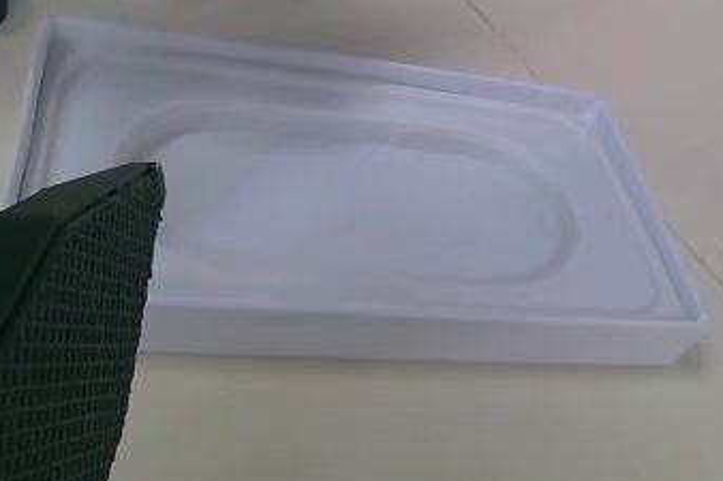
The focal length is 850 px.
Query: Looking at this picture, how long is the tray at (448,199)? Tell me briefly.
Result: close to 18.0cm
